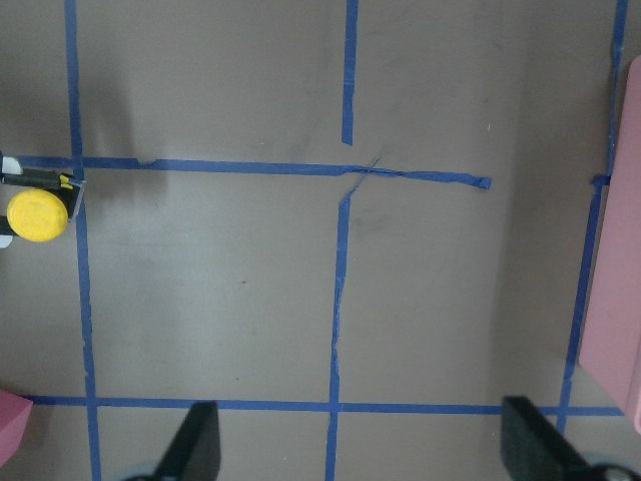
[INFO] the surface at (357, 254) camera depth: 445 millimeters.
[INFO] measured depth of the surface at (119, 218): 434 millimeters.
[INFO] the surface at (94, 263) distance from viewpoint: 442 millimeters.
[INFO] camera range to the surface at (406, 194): 435 millimeters.
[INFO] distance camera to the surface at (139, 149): 422 millimeters.
